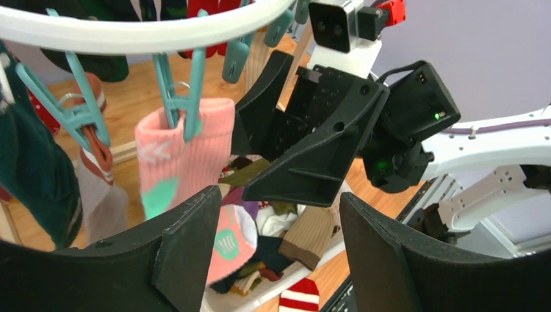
Prompt: can u tell if the teal clothespin at [194, 97] is left or right of gripper
Response: Left

Prompt: Give me the range from the camera to the teal clothespin at [194, 97].
Response: 16.5 cm

